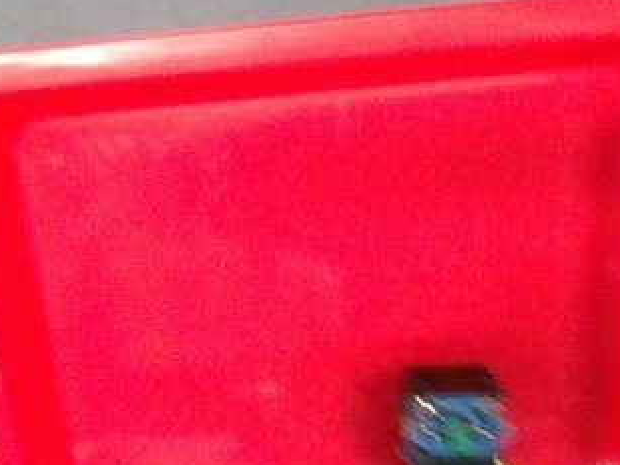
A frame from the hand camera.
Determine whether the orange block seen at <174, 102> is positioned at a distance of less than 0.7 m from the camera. no orange block in this image
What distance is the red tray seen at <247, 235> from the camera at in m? 0.288 m
